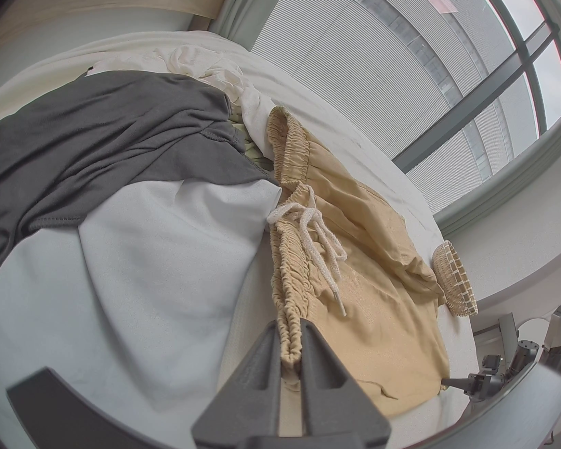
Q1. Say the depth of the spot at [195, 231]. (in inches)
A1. The spot at [195, 231] sits about 4.8 inches away.

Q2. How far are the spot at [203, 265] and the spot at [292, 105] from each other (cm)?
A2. 47.0 centimeters or so.

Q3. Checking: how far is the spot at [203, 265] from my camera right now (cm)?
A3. It's 11.4 centimeters away.

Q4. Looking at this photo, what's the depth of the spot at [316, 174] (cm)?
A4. I'd estimate 18.1 centimeters.

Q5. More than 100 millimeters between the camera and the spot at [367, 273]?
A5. Yes.

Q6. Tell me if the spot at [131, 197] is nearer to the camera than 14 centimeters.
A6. Yes.

